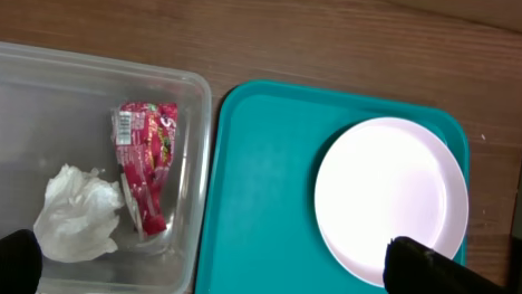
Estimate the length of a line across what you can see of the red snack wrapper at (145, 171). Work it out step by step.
Physical size ≈ 13.1 cm
Opposite edges: (145, 103), (145, 236)
Size in the image = 236 - 103 = 133 px
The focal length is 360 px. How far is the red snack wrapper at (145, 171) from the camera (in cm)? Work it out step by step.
Depth = focal length · physical size / size in the image = 360 · 13.1 / 133 = 35.5 cm
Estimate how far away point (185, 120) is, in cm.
40.1
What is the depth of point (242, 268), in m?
0.394
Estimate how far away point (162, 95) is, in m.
0.360
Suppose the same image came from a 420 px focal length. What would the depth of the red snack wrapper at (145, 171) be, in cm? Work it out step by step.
Depth = focal length · physical size / size in the image = 420 · 13.1 / 133 = 41.4 cm
